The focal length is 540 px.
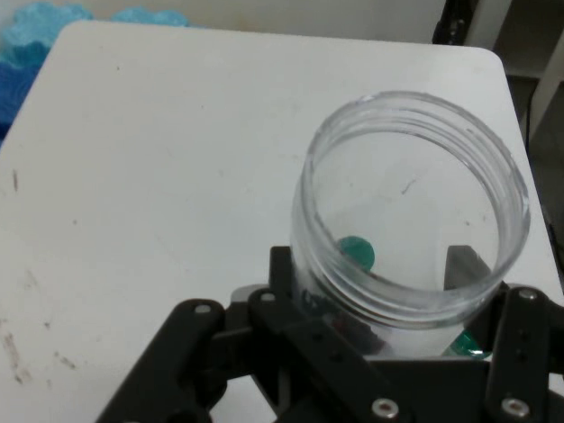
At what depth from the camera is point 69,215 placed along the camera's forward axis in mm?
557

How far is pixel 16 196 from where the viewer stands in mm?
570

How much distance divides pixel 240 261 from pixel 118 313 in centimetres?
12.0

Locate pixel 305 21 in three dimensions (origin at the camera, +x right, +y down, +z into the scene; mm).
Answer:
(40, -320, 917)

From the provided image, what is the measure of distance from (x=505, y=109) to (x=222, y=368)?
621 mm

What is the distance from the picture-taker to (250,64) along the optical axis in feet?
2.284

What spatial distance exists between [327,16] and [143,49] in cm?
34.0

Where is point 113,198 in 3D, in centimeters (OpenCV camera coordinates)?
(-17.6, -1.4, 57.1)

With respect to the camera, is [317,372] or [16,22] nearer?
[317,372]

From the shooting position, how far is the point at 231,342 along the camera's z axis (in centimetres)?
13.8

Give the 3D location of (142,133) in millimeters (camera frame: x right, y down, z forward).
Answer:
(-159, -89, 624)

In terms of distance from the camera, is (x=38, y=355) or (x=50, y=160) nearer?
(x=38, y=355)

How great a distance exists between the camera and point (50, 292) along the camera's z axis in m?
0.507

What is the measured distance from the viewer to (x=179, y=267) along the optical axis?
1.722ft

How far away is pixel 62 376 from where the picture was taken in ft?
1.516

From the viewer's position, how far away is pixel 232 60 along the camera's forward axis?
0.701m

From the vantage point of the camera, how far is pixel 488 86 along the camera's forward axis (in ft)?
2.254

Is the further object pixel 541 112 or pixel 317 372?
pixel 541 112

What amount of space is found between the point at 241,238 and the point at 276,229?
36 mm

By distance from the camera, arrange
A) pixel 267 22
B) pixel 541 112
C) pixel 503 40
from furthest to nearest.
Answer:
1. pixel 503 40
2. pixel 541 112
3. pixel 267 22

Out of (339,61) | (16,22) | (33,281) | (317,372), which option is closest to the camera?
(317,372)

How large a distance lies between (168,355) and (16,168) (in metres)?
0.544

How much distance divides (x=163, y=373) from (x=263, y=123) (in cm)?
54.0
